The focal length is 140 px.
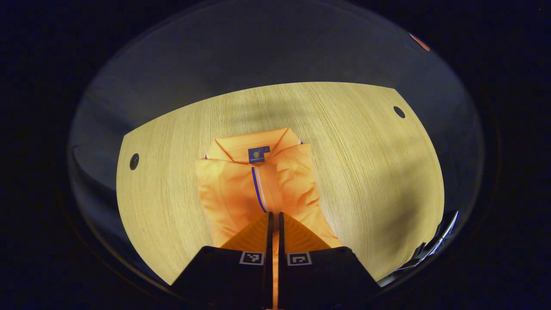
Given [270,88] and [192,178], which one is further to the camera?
[270,88]

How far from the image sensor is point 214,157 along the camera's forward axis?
0.797 feet

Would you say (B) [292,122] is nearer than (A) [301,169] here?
No

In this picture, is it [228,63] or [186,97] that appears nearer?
[228,63]

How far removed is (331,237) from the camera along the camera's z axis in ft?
0.612

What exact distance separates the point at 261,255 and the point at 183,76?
1.238ft

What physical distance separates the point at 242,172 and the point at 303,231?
138 mm

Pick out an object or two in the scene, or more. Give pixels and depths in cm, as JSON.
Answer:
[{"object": "wooden table", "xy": [366, 172], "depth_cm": 23.6}]

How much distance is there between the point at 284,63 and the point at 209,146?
0.282 m

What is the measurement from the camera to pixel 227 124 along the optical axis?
0.955ft

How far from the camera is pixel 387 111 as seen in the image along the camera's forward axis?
0.974 feet

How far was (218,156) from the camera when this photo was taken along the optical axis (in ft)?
0.803

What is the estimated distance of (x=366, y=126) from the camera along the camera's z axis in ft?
0.906

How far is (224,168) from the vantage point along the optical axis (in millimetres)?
220

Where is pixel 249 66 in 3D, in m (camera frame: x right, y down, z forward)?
(-0.059, -0.237, 0.245)

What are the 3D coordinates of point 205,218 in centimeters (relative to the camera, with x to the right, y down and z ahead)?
(-13.5, 13.1, 21.7)

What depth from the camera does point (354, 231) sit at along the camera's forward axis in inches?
7.67

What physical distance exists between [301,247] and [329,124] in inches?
10.78
